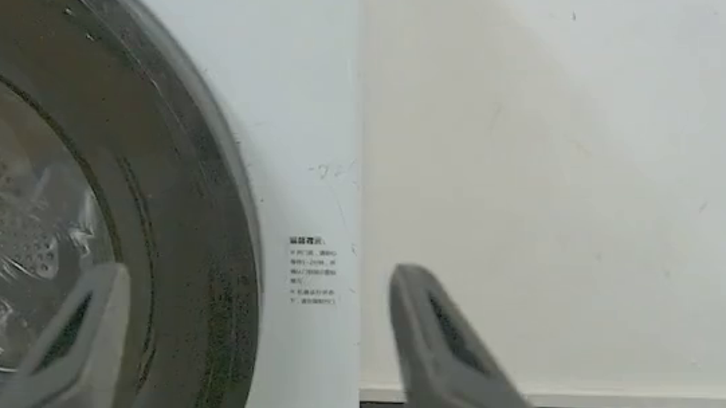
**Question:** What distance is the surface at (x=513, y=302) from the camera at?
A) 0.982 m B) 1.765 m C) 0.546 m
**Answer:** A

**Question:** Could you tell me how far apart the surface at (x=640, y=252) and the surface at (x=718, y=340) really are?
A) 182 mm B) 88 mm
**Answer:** A

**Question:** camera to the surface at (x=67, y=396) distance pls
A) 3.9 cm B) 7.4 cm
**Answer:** B

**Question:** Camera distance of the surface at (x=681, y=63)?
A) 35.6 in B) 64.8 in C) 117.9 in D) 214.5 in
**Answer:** A

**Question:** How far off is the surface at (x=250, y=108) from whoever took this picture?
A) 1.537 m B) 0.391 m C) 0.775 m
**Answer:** B

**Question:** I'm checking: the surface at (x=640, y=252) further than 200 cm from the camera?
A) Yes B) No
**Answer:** B

